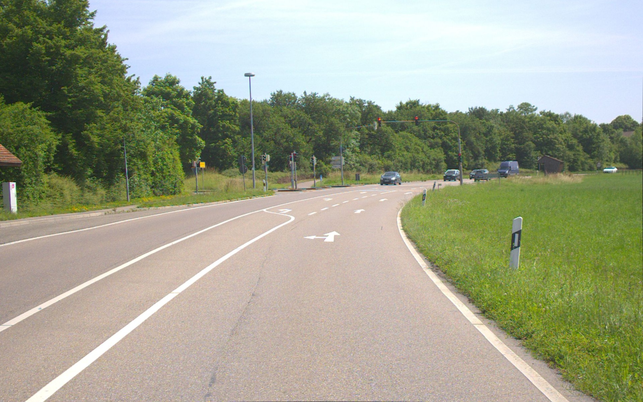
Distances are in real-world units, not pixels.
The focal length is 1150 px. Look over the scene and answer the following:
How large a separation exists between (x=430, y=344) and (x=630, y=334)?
1750mm

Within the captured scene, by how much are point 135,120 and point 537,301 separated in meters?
56.1

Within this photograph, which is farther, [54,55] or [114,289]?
[54,55]

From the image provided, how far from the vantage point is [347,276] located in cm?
1753

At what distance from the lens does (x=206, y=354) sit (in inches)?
383

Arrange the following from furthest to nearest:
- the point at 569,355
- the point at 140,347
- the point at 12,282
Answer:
the point at 12,282 → the point at 140,347 → the point at 569,355

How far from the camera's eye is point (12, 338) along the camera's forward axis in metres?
10.7

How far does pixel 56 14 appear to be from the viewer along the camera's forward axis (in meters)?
62.5

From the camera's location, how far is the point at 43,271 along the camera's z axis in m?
18.2

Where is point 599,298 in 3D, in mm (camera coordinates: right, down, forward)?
(2787, 1000, 11395)

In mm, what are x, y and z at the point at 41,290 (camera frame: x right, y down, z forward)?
(-3702, 1237, 15292)

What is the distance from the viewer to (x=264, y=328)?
451 inches

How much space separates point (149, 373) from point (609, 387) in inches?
135

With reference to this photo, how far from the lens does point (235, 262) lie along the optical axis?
20.2 m

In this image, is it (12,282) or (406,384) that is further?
(12,282)

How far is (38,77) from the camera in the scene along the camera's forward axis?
201ft

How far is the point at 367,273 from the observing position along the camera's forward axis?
706 inches

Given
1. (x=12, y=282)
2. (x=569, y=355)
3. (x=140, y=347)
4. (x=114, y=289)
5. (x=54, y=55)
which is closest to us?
(x=569, y=355)

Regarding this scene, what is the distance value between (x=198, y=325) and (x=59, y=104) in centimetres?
5378

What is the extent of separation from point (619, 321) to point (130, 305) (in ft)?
19.4

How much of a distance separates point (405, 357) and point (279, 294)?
17.3 feet

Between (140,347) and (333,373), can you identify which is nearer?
(333,373)

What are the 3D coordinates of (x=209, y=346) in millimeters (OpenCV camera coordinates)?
(-991, 1335, 10335)
